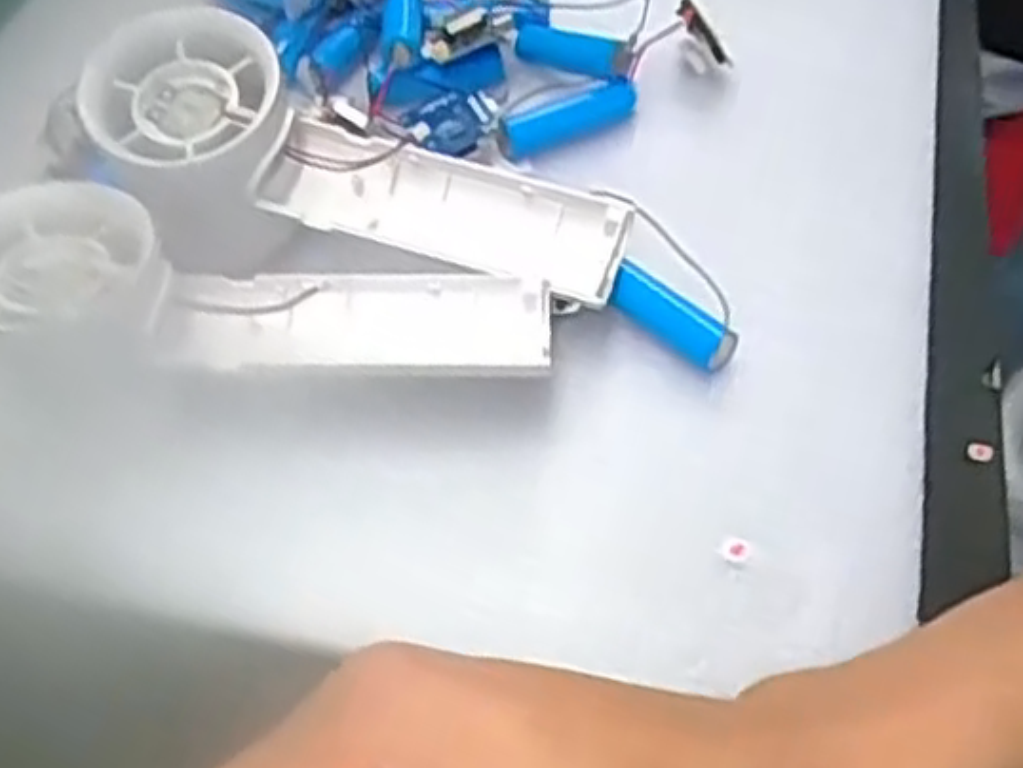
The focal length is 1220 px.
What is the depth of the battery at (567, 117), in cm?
41.2
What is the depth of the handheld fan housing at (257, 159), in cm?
35.2
